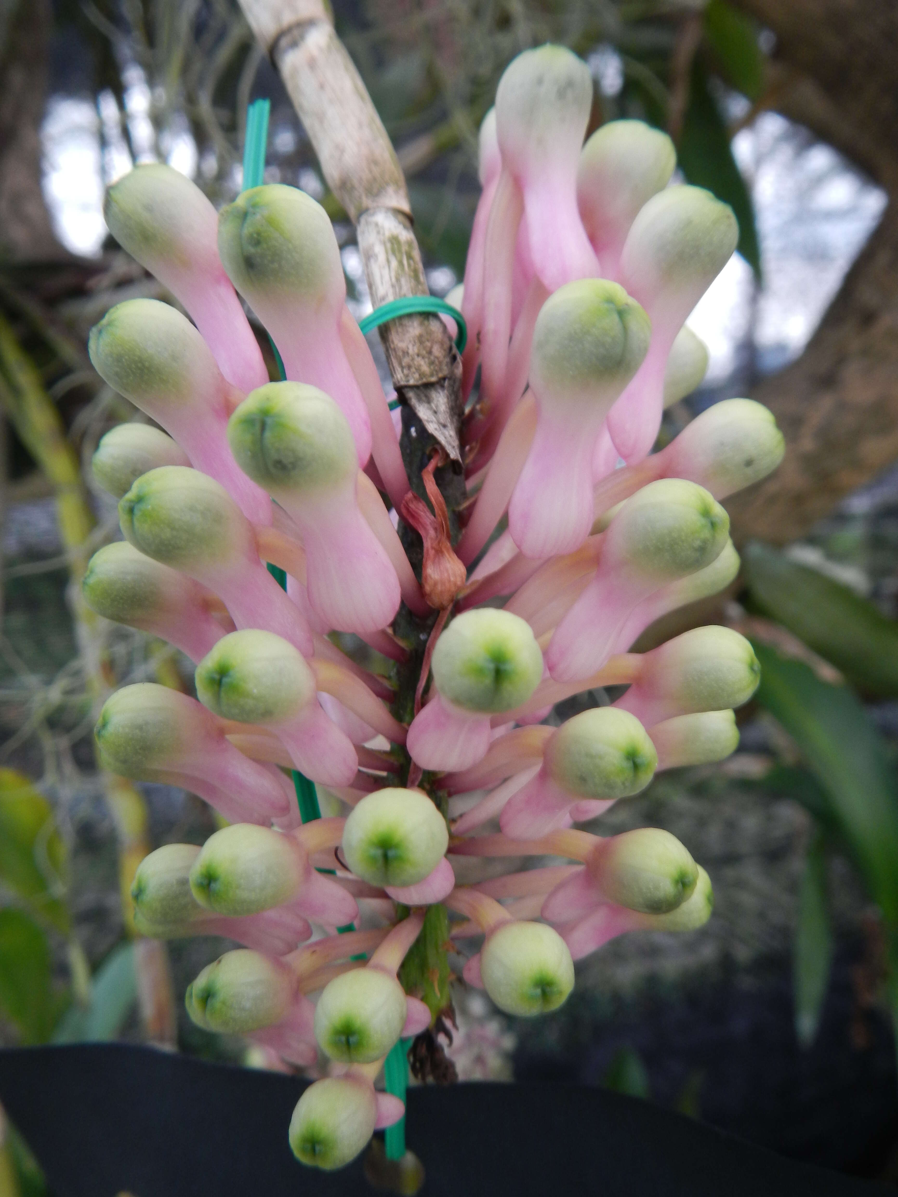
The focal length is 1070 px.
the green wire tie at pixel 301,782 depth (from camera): 85mm
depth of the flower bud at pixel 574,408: 70mm
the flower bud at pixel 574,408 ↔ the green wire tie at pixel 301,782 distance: 37mm
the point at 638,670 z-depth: 84mm
